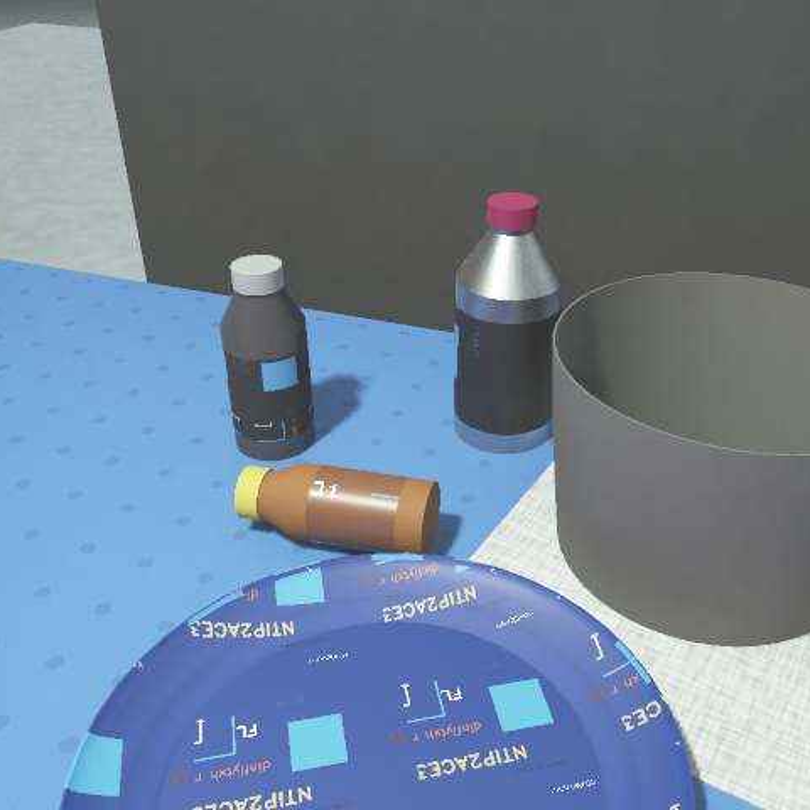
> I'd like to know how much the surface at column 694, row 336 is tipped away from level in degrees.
85
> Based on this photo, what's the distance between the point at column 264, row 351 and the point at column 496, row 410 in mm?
148
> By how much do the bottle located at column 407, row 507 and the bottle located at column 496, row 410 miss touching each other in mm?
81
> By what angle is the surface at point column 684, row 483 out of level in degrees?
86
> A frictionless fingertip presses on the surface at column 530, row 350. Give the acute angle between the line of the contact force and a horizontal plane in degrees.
0
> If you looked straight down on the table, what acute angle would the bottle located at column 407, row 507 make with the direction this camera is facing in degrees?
74
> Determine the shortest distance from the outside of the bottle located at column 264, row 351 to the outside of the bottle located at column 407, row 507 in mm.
46
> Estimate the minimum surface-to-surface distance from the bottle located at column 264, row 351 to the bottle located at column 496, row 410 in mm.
93
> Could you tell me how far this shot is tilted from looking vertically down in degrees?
58
